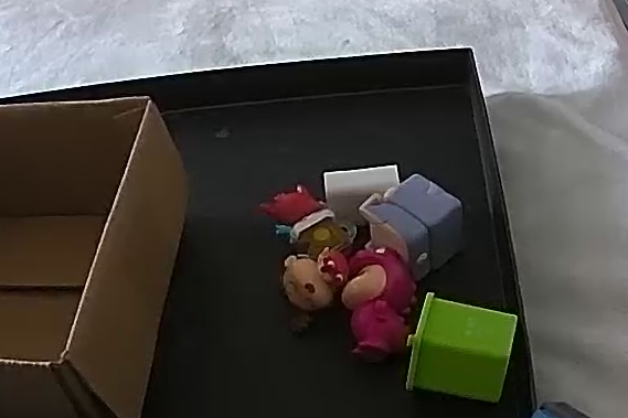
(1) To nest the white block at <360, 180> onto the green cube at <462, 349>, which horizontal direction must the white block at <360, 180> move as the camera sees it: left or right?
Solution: Right
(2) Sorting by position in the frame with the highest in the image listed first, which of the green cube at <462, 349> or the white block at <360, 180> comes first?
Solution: The white block
